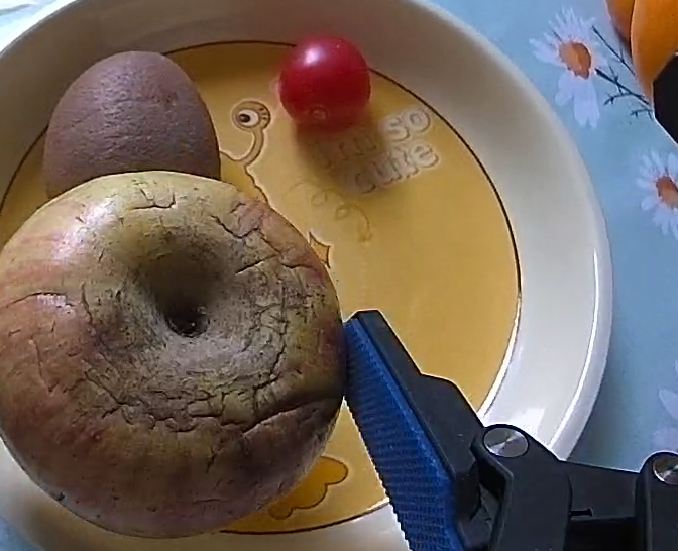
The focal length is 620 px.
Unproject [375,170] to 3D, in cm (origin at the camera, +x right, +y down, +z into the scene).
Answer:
(1.2, -3.4, 20.4)

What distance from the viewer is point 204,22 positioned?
202mm

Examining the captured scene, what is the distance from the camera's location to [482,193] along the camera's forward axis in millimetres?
207

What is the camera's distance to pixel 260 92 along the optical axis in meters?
0.207

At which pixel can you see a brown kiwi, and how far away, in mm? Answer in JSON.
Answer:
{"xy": [131, 128], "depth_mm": 150}

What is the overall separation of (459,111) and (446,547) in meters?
0.164

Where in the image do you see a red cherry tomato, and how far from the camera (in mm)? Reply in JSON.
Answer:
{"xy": [325, 83], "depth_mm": 186}

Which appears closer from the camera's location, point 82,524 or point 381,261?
point 82,524

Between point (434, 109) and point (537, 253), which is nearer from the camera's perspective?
point (537, 253)

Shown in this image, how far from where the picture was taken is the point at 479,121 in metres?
0.208

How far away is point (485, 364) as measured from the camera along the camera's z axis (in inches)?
7.26

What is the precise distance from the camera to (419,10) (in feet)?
0.658

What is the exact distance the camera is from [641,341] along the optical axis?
209 mm

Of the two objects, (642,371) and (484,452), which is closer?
(484,452)

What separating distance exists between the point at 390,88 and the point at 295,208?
0.062 m

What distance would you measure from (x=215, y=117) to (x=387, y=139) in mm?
59

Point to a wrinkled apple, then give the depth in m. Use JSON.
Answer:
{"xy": [158, 357], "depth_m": 0.094}

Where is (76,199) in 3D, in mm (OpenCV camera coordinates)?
(-46, -13, 103)

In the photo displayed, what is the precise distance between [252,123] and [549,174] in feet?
0.328

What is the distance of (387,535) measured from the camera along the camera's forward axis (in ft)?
0.482
